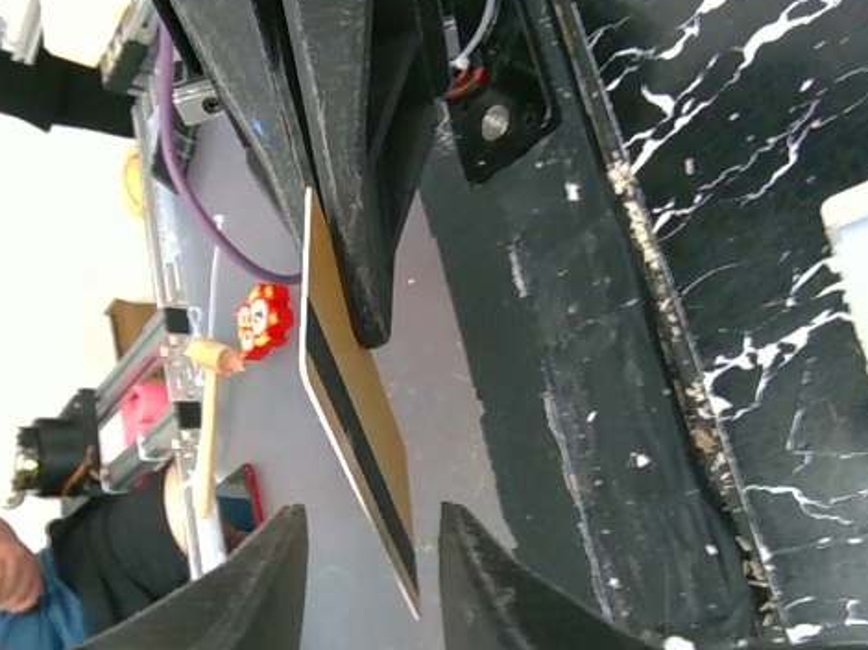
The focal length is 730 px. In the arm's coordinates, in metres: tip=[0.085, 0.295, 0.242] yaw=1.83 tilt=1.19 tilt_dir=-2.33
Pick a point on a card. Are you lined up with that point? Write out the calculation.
Card: pixel (351, 401)
Where the gripper would land if lowered straight down: (824, 491)
Gap right in the picture ≈ 0.003 m
Gap up in the picture ≈ 0.024 m
Picture right, in the arm's axes = (cos(yaw), sin(yaw)) = (cos(1.83), sin(1.83)) = (-0.256, 0.967)
Picture up, in the arm's axes = (-sin(yaw), cos(yaw)) = (-0.967, -0.256)
Move = gap right · picture right + gap up · picture up = 0.003 · (-0.256, 0.967) + 0.024 · (-0.967, -0.256) = (-0.024, -0.003) m
Goal = tip + move = (0.085, 0.295) + (-0.024, -0.003) = (0.061, 0.292) m
Distance to move = √((-0.024)² + (-0.003)²) = 0.024 m
Lined up (within 0.02 m)? 0.024 ≥ 0.02, so no
